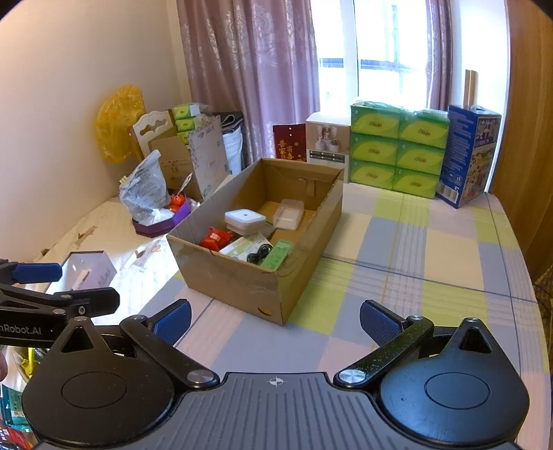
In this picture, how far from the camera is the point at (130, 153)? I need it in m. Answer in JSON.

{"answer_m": 1.341}

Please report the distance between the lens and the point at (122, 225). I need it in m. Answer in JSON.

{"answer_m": 1.199}

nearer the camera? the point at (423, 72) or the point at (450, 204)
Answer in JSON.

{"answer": "point at (450, 204)"}

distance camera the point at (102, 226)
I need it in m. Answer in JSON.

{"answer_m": 1.231}

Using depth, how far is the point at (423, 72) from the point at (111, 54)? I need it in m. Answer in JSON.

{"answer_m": 1.998}

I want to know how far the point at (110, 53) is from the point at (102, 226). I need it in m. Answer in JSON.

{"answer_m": 1.155}

